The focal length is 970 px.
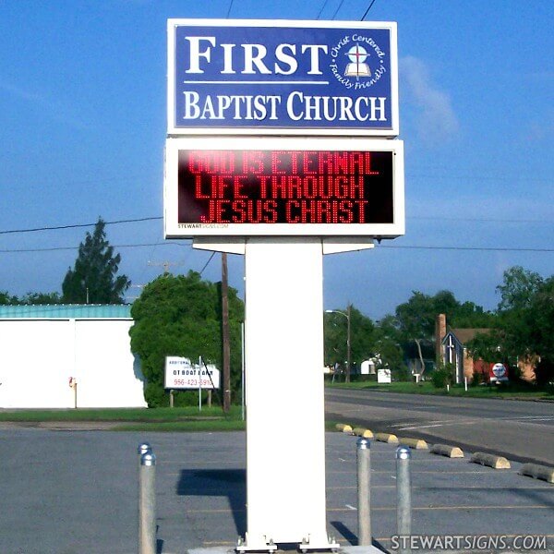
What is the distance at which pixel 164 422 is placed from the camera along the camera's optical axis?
35062 millimetres

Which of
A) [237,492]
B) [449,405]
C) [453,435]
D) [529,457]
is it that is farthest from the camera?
[449,405]

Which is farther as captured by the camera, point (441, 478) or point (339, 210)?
point (441, 478)

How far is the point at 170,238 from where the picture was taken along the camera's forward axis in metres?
8.91

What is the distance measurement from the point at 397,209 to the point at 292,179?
1.04 metres

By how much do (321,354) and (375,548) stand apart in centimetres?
184

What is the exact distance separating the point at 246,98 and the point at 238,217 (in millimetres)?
1240

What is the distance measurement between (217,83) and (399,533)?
4423 mm

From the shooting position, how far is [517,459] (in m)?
19.4

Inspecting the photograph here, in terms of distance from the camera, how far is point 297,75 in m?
9.29

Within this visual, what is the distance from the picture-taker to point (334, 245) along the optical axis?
30.0 feet

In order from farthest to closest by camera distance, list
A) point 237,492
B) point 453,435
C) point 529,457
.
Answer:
point 453,435, point 529,457, point 237,492

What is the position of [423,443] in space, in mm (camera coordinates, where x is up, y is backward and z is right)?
(-3628, -21031, 3186)

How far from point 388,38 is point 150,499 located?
489 centimetres

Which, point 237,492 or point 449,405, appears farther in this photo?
point 449,405

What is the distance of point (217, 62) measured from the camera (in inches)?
363

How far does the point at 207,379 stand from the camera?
42.4 meters

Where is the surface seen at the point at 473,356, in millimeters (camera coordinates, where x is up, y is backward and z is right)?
(-6030, -72938, 14815)

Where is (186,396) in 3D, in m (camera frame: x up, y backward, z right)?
(-5.71, -46.12, -4.30)

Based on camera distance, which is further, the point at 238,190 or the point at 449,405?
the point at 449,405

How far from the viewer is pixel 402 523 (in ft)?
25.8

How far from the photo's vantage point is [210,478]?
15.5 metres

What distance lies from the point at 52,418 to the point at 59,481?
23.2 m
